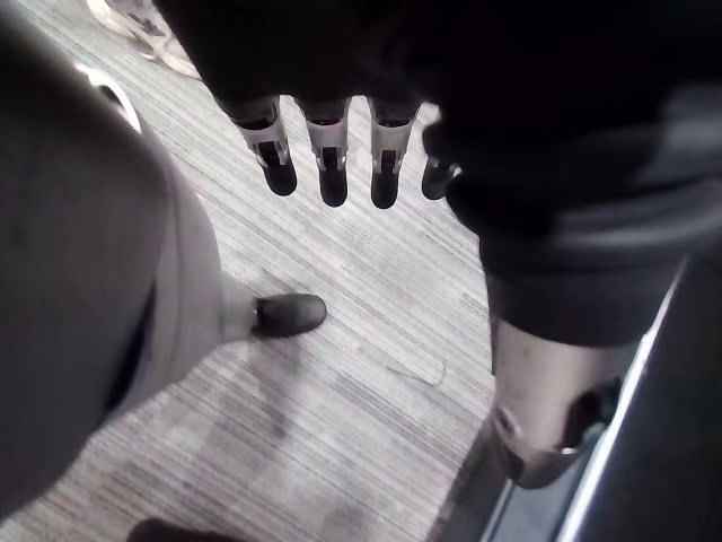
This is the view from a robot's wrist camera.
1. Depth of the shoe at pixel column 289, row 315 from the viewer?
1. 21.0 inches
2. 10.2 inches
1
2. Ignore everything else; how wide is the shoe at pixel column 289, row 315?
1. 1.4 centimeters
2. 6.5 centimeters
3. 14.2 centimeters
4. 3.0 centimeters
2
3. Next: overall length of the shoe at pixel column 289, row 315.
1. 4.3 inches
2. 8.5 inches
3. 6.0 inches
1
